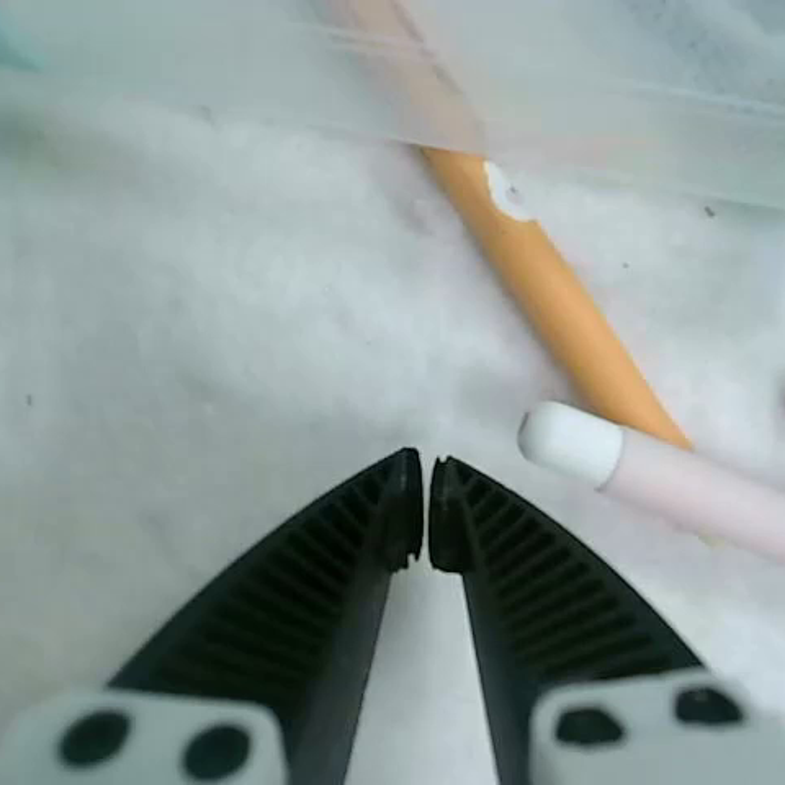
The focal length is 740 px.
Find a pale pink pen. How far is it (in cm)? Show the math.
Position in the image: (653, 475)
Edges: (746, 548), (770, 487)
Apparent size = sqrt((770 - 746)^2 + (548 - 487)^2) = 66 px
Actual size: about 1.3 cm
Distance = focal length * actual size / apparent size = 740 * 1.3 / 66 = 14.6 cm
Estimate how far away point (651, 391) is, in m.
0.156
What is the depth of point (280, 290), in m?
0.162
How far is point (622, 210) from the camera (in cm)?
16.8
